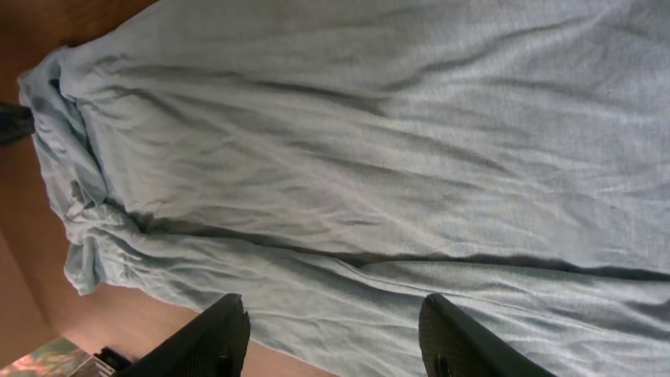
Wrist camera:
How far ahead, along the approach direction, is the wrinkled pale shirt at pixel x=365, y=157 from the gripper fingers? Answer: Looks like 119 mm.
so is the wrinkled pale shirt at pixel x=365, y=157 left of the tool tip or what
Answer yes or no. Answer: No
